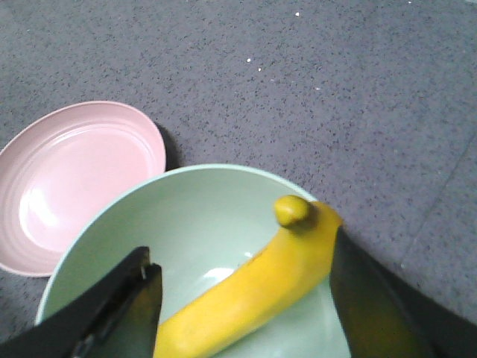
1. From the wrist camera view, how far is the banana at (261, 287) from the fingertips? Roughly is fine.
117 mm.
